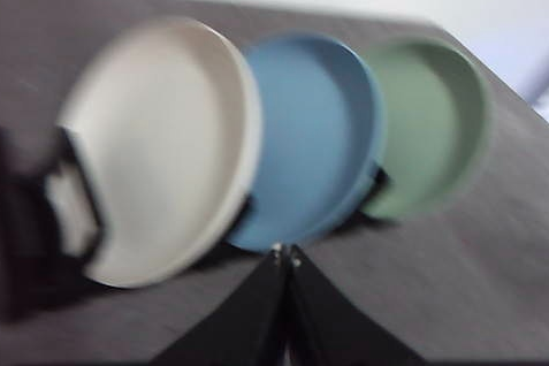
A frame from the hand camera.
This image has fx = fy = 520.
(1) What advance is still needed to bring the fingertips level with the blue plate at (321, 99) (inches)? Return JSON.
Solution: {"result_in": 12.9}
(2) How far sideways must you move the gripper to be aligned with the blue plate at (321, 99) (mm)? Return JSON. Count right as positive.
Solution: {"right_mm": 31}
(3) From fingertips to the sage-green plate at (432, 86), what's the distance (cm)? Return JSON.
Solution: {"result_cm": 44.6}
